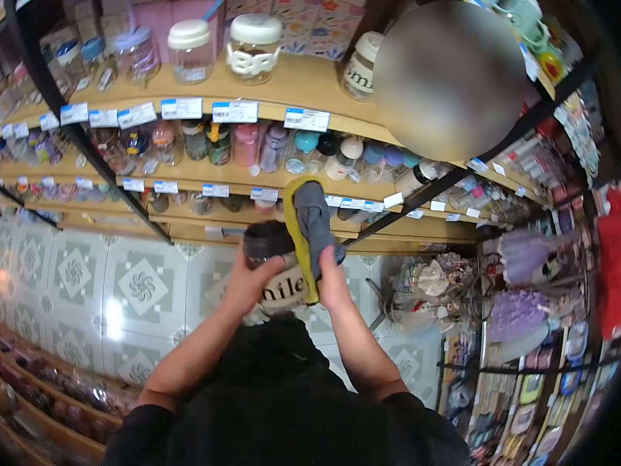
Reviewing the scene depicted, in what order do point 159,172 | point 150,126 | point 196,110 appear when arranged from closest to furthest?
point 196,110 → point 150,126 → point 159,172

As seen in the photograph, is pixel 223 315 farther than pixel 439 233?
No

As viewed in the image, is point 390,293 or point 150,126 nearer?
point 150,126

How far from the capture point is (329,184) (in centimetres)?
72.6

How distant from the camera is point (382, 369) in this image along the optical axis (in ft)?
1.157

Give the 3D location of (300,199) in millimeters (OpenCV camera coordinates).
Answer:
(-12, -40, 282)

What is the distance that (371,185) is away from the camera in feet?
2.472

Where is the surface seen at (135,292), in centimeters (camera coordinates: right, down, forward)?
(-99.5, 36.3, 107.4)

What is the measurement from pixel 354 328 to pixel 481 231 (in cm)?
142.9

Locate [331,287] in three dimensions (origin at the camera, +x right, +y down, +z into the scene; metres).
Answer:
(0.029, 0.074, 0.319)

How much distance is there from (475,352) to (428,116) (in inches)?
63.87

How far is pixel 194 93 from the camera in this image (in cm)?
36.0

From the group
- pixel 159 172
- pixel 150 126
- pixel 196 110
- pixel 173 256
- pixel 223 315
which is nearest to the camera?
pixel 223 315

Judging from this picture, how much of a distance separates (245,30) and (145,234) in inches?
52.57

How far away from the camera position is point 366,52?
32.3 cm

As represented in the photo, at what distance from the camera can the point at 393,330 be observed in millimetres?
1354

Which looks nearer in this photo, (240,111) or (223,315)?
(223,315)

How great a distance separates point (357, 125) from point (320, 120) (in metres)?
0.101

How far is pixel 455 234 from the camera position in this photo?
130.0cm

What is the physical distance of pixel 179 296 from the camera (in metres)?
1.172

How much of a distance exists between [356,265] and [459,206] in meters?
0.805

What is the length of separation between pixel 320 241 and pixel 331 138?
40.6cm

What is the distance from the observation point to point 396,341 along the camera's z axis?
1358 millimetres
